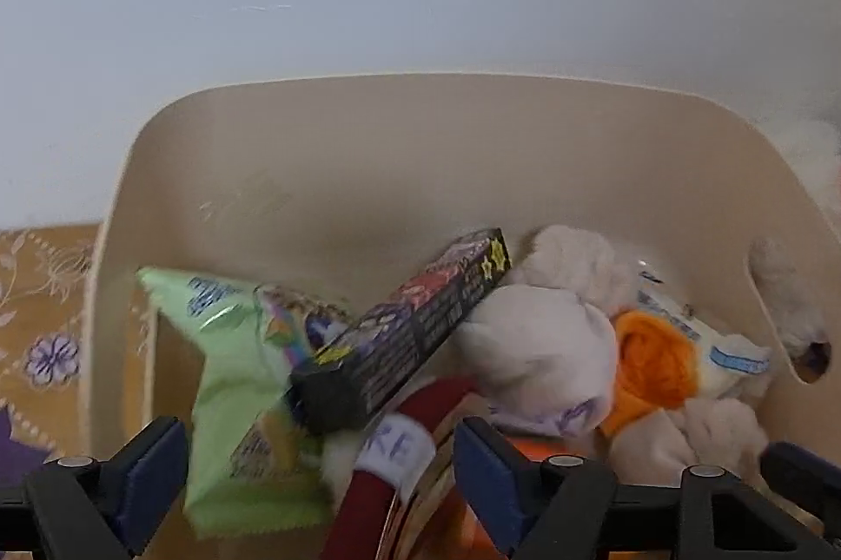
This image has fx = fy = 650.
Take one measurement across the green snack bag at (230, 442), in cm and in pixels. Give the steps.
Physical size: about 9.3 cm
Edge pixels: (223, 536), (244, 282)
Apparent size = sqrt((244 - 223)^2 + (536 - 282)^2) = 255 px
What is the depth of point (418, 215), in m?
0.312
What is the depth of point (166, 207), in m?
0.255
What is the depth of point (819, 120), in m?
0.355
